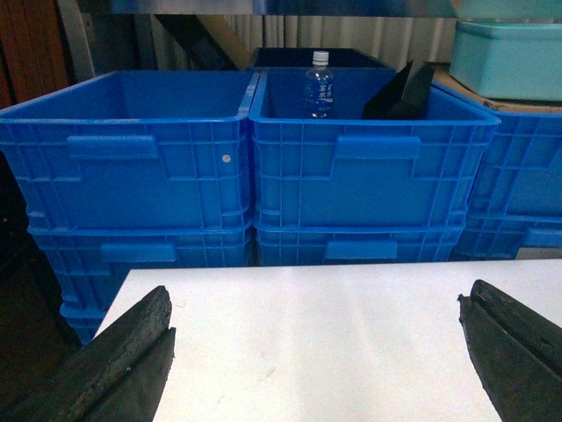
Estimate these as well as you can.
The distance from the camera to the spot at pixel [544, 194] is 52.8 centimetres.
The distance from the camera to the spot at pixel [277, 166] is 45.8 centimetres.
From where the picture was taken, the spot at pixel [445, 144] is about 44.5 centimetres away.
The distance between the lens and the spot at pixel [423, 387] is 35.3 centimetres.
Looking through the camera, the spot at pixel [281, 136] is about 43.2 centimetres away.
